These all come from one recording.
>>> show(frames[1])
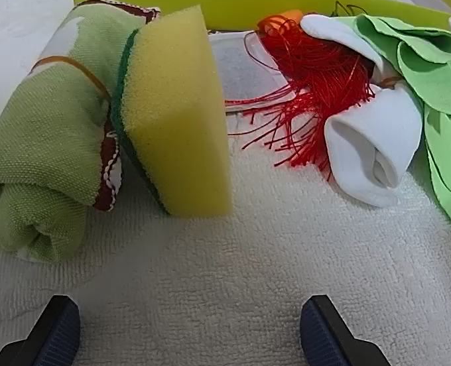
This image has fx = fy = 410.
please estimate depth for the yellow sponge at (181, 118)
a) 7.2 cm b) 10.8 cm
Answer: b)
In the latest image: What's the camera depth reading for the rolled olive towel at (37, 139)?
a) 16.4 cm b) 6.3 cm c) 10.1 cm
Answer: c)
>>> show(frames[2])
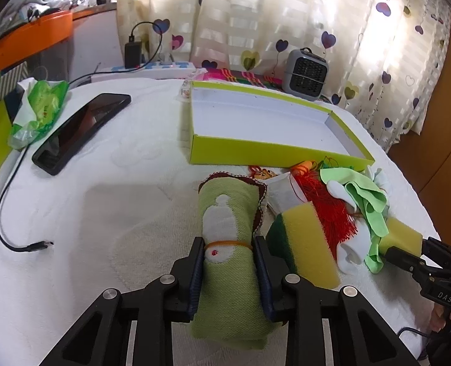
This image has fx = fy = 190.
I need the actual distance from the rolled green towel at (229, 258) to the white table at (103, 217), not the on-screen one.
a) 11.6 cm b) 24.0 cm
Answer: a)
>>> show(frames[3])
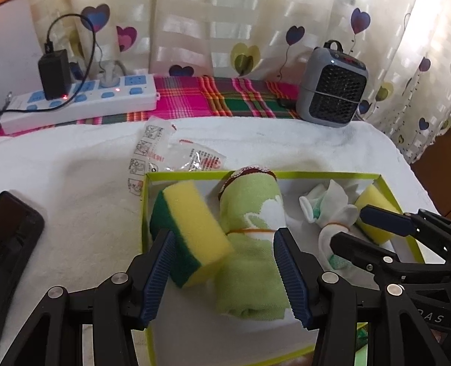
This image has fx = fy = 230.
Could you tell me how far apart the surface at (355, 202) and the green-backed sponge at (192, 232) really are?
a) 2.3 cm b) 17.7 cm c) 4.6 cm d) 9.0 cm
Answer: b)
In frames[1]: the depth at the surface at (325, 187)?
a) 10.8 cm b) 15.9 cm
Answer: b)
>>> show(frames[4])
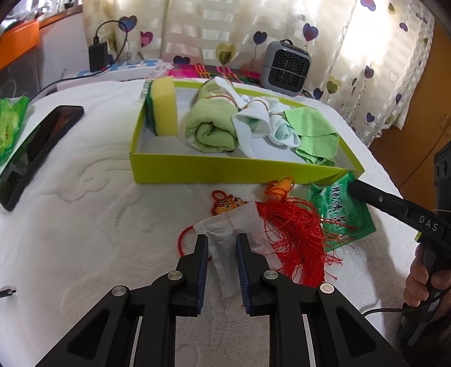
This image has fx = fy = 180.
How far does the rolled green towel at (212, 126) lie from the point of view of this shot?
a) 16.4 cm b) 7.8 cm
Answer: a)
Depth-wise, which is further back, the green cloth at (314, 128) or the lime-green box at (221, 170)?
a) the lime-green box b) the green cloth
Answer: b)
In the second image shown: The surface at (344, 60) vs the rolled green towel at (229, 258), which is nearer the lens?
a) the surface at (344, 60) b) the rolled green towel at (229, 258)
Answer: b)
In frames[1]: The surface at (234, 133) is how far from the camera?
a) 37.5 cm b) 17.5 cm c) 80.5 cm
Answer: b)
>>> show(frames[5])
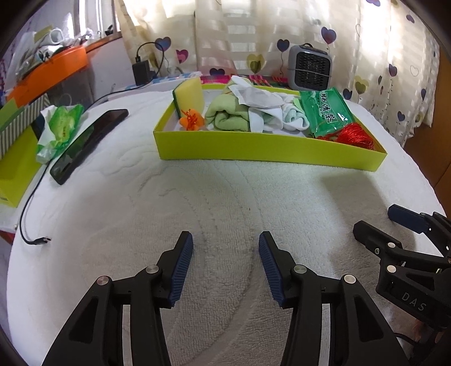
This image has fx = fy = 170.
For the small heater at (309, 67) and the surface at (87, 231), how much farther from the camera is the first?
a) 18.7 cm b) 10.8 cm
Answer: a)
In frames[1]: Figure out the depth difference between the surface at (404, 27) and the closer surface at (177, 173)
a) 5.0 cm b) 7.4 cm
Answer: a)
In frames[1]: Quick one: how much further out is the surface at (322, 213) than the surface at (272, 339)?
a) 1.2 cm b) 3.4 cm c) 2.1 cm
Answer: b)
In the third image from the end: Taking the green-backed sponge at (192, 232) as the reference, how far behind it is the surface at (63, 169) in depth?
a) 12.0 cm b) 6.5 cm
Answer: b)
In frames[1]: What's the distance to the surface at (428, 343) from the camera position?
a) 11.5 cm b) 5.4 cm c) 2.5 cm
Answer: a)
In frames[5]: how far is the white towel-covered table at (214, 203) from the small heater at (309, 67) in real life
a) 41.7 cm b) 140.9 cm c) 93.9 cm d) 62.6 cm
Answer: a)
